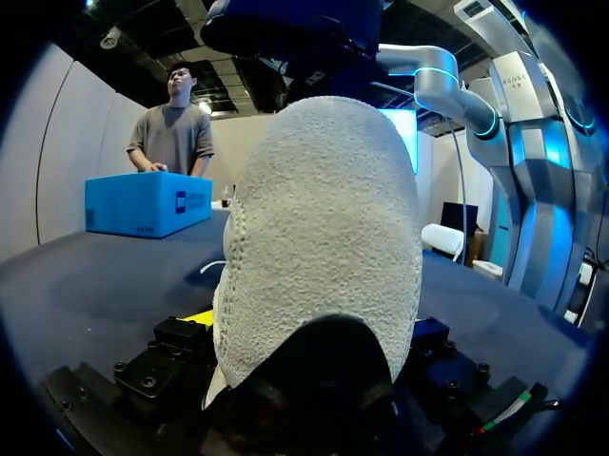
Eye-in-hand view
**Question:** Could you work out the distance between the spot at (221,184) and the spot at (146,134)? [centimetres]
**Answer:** 167.8 cm

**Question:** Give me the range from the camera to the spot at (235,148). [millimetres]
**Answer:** 2316 mm

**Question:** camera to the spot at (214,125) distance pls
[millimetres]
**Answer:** 2293 mm

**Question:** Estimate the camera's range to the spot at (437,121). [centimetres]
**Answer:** 298.9 cm

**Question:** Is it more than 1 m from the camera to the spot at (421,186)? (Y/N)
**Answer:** Y

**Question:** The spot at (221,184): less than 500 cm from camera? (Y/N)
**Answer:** Y

